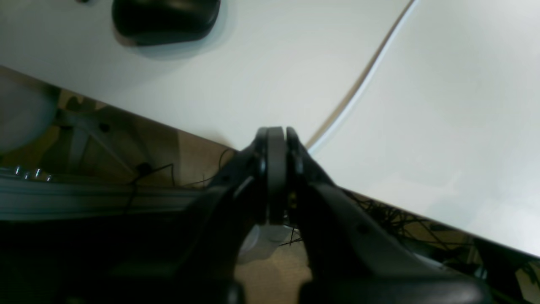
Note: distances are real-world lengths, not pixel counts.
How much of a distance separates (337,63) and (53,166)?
5.300 ft

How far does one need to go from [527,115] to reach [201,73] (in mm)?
242

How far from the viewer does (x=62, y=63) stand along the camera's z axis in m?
0.27

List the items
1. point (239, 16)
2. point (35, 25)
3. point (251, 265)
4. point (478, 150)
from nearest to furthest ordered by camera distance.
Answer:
1. point (478, 150)
2. point (239, 16)
3. point (35, 25)
4. point (251, 265)

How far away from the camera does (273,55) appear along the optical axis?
19.6 centimetres

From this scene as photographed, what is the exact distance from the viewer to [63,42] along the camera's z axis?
278mm

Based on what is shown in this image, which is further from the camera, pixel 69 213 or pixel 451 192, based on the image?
pixel 69 213

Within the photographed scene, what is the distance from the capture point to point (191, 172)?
104.7cm

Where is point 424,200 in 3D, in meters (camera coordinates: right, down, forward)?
(0.097, 0.030, 0.147)

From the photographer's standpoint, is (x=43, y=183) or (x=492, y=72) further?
(x=43, y=183)

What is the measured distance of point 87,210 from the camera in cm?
41.1

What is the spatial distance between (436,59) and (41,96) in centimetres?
92.0

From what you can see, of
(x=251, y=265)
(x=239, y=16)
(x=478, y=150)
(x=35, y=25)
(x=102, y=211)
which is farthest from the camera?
(x=251, y=265)

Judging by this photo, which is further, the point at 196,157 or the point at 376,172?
the point at 196,157

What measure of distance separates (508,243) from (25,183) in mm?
530

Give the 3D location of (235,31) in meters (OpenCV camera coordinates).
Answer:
(-0.036, -0.114, 0.211)

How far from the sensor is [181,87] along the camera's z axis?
217 mm

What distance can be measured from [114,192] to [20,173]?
0.14 metres

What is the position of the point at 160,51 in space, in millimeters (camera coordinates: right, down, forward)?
(-116, -104, 231)

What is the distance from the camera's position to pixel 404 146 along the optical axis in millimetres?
155

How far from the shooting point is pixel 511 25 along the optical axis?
14.7cm

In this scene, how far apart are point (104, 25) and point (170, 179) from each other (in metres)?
0.90

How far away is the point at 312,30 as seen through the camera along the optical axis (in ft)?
0.62
